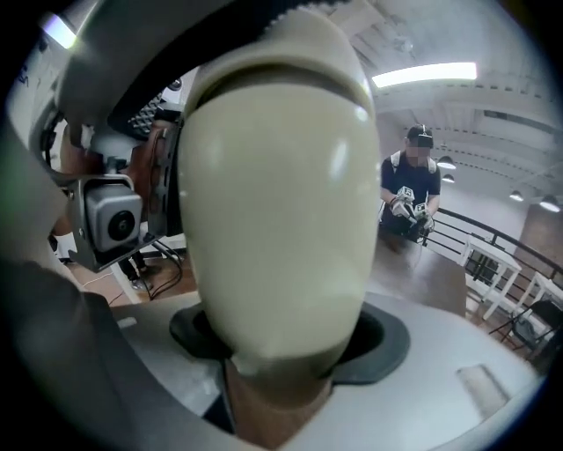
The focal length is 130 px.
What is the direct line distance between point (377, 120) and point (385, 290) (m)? approx 3.25 m
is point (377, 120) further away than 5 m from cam No
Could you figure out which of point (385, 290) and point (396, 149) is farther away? It's point (396, 149).
